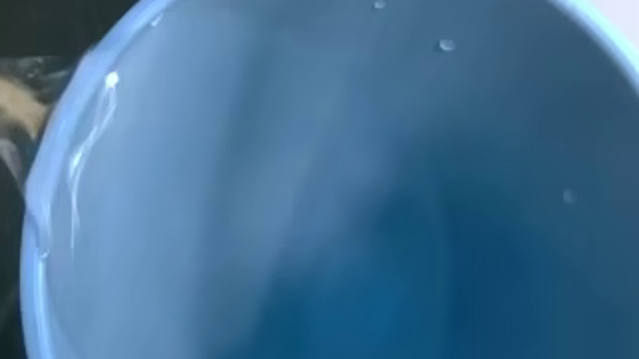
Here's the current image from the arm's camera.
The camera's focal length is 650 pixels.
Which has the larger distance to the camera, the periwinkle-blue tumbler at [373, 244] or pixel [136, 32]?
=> the periwinkle-blue tumbler at [373, 244]
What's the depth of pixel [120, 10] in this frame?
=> 0.264 metres
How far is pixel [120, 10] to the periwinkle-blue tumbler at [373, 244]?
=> 0.188 metres
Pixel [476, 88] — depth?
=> 0.100 metres
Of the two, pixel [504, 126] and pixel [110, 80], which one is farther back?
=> pixel [504, 126]
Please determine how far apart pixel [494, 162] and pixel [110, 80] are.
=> 0.062 metres
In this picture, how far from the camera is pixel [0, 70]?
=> 0.223 metres
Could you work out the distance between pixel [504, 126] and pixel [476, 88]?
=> 0.008 metres
